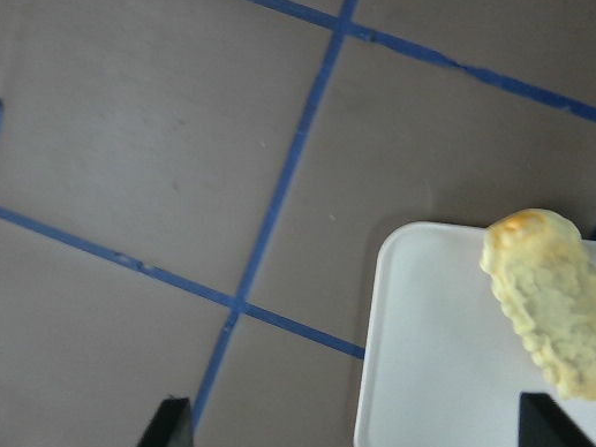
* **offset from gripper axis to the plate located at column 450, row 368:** 9.8 centimeters right, then 9.4 centimeters down
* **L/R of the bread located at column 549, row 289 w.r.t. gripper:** Right
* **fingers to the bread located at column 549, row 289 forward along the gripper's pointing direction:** 20.3 centimeters
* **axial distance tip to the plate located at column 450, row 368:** 26.2 centimeters
